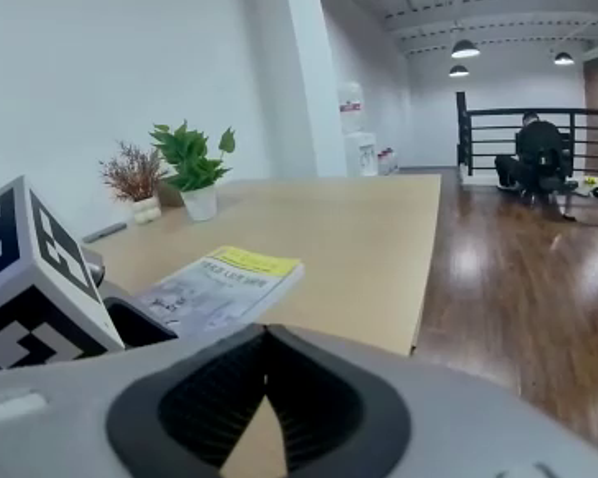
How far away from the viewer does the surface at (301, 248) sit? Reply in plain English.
In camera coordinates, the surface at (301, 248) has a depth of 44.7 centimeters.

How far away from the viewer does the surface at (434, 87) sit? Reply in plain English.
In camera coordinates, the surface at (434, 87) has a depth of 457.4 centimeters.

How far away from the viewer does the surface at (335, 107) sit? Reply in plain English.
In camera coordinates, the surface at (335, 107) has a depth of 173.9 centimeters.

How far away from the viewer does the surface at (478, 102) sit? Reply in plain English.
In camera coordinates, the surface at (478, 102) has a depth of 434.3 centimeters.

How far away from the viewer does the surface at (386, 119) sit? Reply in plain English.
In camera coordinates, the surface at (386, 119) has a depth of 389.2 centimeters.

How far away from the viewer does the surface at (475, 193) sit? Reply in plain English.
In camera coordinates, the surface at (475, 193) has a depth of 281.5 centimeters.

